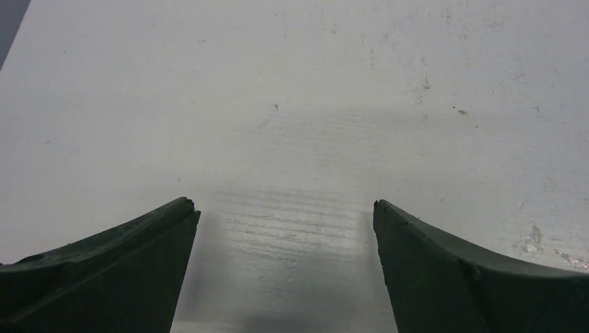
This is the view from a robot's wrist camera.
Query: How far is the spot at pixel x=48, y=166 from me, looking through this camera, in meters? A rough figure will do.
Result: 0.19 m
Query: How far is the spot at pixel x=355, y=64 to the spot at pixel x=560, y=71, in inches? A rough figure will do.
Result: 5 in
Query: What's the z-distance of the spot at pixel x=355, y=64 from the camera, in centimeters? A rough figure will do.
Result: 20 cm
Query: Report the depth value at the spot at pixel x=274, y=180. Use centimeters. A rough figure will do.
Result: 18 cm
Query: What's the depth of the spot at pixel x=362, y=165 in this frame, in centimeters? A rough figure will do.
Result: 18 cm
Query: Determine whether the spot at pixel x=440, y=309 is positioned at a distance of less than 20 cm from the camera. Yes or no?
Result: yes
